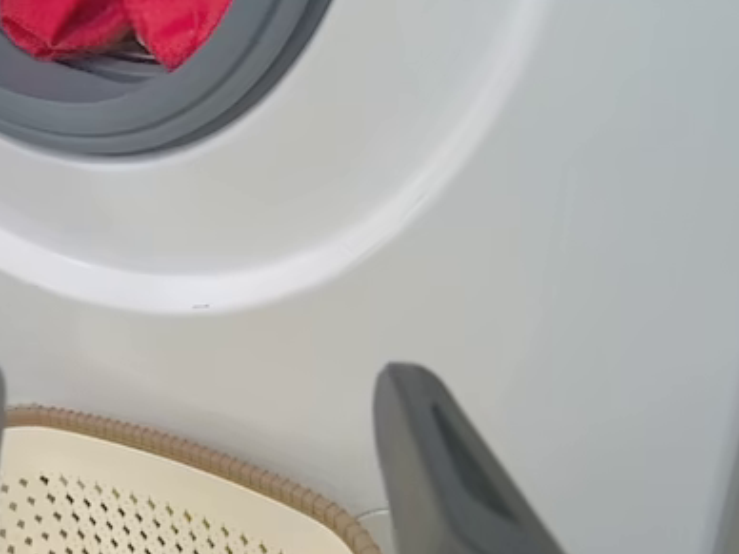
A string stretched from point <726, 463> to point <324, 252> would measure 16.8 cm.
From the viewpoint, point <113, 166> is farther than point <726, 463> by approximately 6.9 cm.
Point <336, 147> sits 37.6 cm from the camera.
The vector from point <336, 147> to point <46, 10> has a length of 19.3 cm.
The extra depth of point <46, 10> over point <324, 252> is 6.3 cm.
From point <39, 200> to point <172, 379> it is 11.9 cm.
